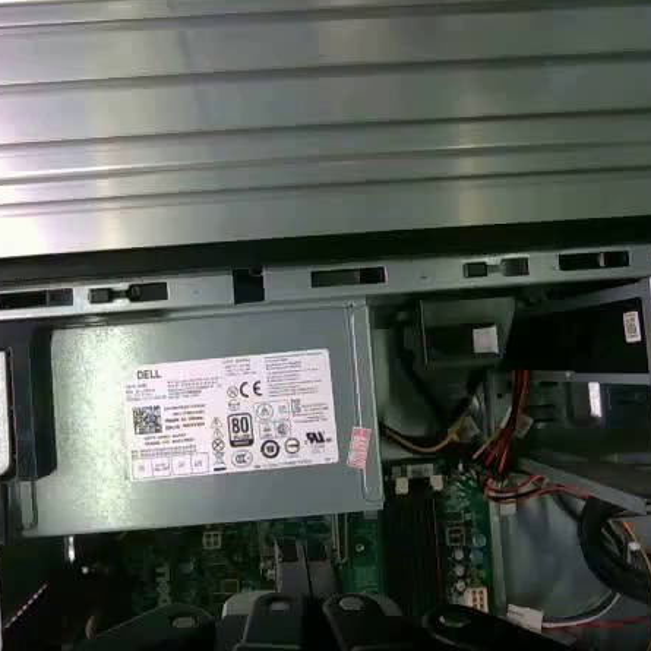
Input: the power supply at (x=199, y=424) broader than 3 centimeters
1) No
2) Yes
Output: 2
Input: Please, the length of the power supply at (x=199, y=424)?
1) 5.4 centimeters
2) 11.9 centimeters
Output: 2
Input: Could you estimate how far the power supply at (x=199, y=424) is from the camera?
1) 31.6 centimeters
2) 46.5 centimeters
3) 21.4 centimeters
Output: 3
